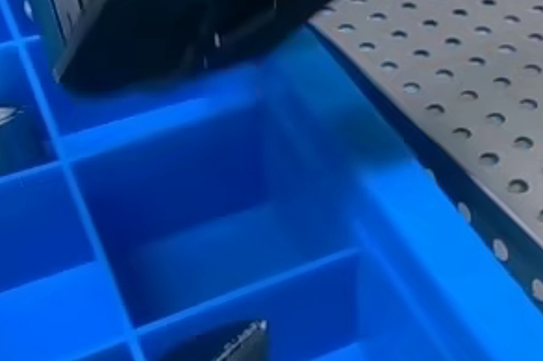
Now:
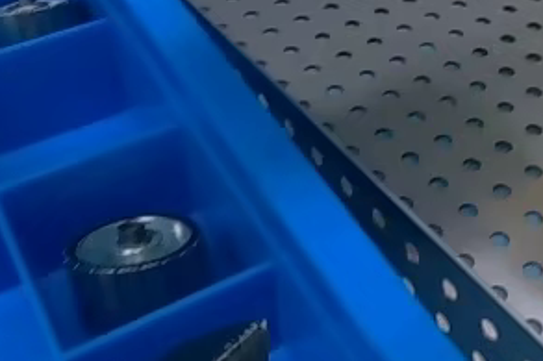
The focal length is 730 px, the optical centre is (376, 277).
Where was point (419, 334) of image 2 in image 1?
[526, 328]
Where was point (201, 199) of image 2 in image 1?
[285, 179]
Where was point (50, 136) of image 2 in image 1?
[123, 115]
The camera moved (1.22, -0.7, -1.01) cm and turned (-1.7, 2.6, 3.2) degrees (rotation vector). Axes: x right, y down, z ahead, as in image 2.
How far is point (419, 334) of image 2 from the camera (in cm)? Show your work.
In image 1: (526, 328)
Lens distortion: small
Without the rotation = (526, 328) rotated by (1.7, -2.6, -3.2) degrees = (494, 299)
Parallax in x = 494 - 419 = 75 px
Pixels from centre = 494 - 376 = 118 px
Depth = (focal length × move right - pixels from centre × move ahead) / parallax = (730 × 1.22 - 118 × (-1.01)) / 75 = (890.6 - (-119.18)) / 75 = 1009.78 / 75 = 13.5 cm
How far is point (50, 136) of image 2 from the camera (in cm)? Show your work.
In image 1: (123, 115)
Lens distortion: small
Without the rotation = (123, 115) rotated by (1.7, -2.6, -3.2) degrees = (74, 105)
Parallax in y = 105 - 136 = -31 px
Pixels from centre = 105 - 277 = -172 px
Depth = (focal length × move down - pixels from centre × move ahead) / parallax = (730 × (-0.7) - (-172) × (-1.01)) / (-31) = (-511 - 173.72) / (-31) = -684.72 / (-31) = 22.1 cm
